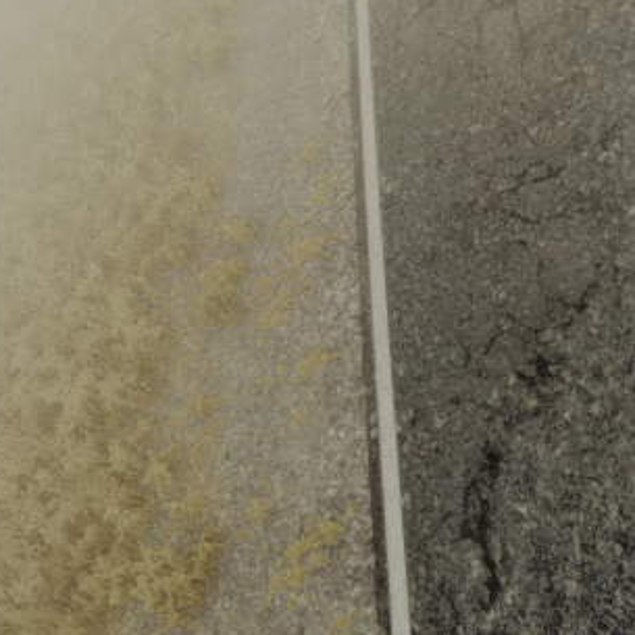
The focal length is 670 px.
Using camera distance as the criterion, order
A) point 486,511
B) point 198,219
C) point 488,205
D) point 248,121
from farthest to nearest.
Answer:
1. point 248,121
2. point 198,219
3. point 488,205
4. point 486,511

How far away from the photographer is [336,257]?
321 inches

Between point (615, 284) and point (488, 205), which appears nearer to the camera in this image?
point (615, 284)

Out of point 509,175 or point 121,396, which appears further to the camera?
point 121,396

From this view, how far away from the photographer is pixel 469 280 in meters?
6.83

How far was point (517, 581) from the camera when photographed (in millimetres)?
5093

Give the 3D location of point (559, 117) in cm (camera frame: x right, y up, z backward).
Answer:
(228, 184, -729)

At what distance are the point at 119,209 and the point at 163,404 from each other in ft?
14.3

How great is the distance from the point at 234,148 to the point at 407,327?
188 inches

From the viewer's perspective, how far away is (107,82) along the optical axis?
1320cm

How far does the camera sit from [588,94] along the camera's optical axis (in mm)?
7250

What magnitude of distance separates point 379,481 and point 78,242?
7026 mm

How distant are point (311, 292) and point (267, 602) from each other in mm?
3630

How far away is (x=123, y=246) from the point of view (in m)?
10.6

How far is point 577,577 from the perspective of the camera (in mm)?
4915

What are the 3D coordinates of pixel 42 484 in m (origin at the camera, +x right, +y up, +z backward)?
(-3.84, -2.31, -8.66)

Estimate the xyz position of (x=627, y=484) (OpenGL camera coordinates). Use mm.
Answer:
(2279, -1274, -5116)

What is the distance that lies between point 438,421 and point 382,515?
100cm

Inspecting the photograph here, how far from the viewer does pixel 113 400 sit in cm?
815

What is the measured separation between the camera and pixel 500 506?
547 centimetres

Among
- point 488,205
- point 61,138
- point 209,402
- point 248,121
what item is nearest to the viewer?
point 488,205

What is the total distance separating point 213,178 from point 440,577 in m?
6.91
